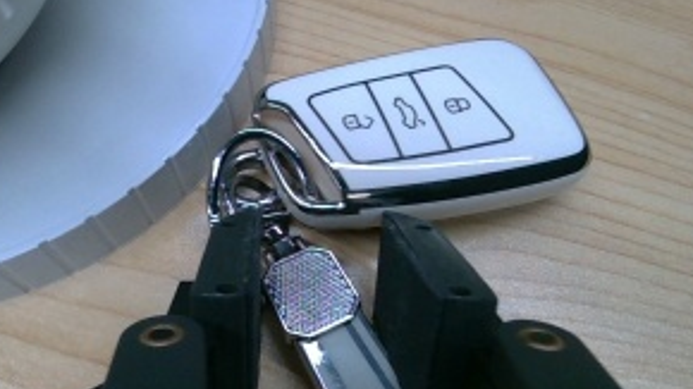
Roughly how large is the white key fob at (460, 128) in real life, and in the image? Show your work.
Physical span ≈ 6.5 cm
Edges: (270, 166), (568, 107)
Apparent span = sqrt((568 - 270)^2 + (166 - 107)^2) = 304 px
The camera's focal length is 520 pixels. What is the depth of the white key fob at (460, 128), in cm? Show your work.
Depth = focal length * physical span / apparent span = 520 * 6.5 / 304 = 11.1 cm
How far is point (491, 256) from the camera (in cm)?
11.5
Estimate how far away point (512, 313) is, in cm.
10.9
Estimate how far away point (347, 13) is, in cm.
14.4
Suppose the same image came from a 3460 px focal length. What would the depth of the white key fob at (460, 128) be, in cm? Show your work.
Depth = focal length * physical span / apparent span = 3460 * 6.5 / 304 = 74.0 cm
